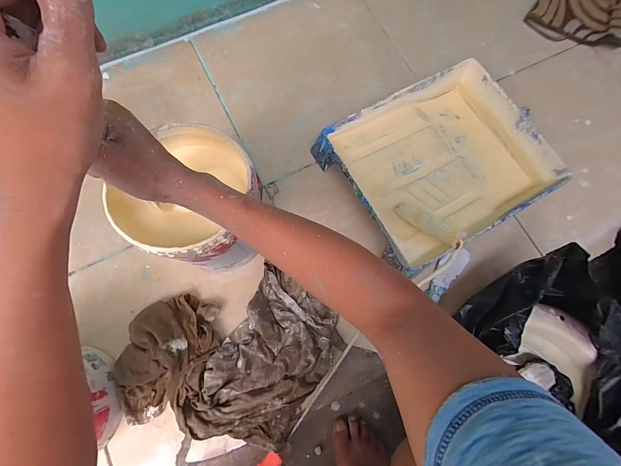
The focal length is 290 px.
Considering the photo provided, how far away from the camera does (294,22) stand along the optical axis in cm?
66.3

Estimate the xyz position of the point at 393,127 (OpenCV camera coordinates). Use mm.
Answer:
(156, -199, 555)

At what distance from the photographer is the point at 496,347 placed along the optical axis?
42.9 centimetres

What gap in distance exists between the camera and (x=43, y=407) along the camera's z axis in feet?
0.538

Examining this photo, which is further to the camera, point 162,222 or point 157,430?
point 157,430

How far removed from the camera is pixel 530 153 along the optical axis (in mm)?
529

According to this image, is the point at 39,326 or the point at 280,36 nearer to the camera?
the point at 39,326

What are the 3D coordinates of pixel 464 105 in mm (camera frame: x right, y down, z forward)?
(310, -256, 591)

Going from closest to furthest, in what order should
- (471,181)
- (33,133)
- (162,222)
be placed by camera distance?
1. (33,133)
2. (162,222)
3. (471,181)

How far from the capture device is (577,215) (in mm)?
540

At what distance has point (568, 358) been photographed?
490 mm

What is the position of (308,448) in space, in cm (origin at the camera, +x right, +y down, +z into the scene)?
(-0.4, 37.2, 50.7)

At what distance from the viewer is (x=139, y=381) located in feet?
1.459

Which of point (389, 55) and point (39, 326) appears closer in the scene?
point (39, 326)

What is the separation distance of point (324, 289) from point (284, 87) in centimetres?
52.4

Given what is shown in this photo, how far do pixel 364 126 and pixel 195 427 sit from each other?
0.562 meters

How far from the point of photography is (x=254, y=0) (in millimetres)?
664

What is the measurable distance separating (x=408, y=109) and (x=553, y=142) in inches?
12.20

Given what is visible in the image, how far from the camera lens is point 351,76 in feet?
2.098

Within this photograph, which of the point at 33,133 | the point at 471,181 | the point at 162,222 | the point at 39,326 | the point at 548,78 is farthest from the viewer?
the point at 548,78

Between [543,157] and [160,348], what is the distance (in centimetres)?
70.1

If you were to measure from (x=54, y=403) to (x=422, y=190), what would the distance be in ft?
1.735

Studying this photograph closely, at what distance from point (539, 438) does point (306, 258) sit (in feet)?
0.599
